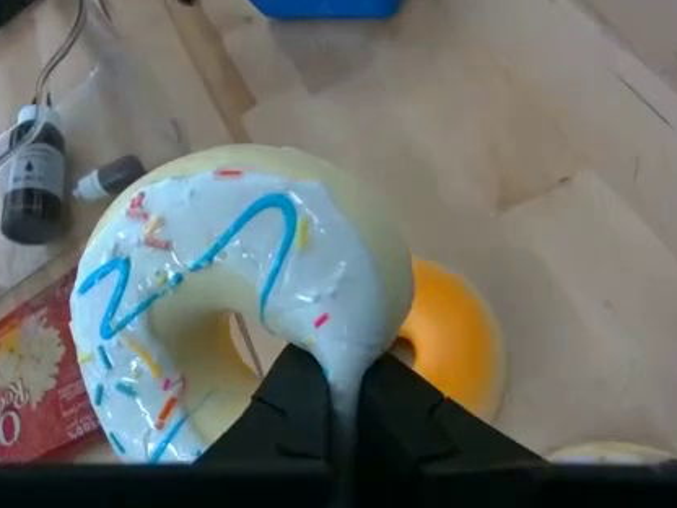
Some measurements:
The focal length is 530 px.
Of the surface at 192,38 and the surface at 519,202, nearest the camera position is the surface at 519,202.
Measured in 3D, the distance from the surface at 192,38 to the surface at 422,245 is 235 millimetres.
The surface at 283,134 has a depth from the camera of 305 millimetres.
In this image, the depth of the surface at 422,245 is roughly 252 millimetres.
